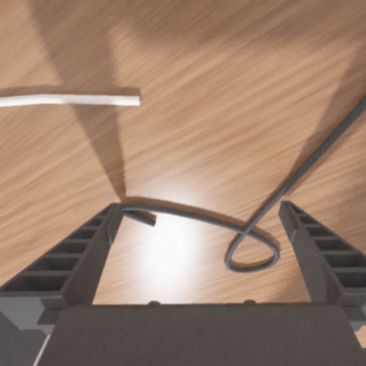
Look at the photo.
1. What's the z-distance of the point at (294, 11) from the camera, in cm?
about 9.1 centimeters
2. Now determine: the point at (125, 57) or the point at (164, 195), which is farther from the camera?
the point at (164, 195)
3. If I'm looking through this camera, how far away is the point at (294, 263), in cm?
about 18.9 centimeters
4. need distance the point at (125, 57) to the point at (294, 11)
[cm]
about 7.6 centimeters
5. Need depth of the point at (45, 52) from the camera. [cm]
about 10.8 centimeters
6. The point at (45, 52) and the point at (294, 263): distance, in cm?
about 21.9 centimeters
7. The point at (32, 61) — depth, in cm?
about 11.1 centimeters
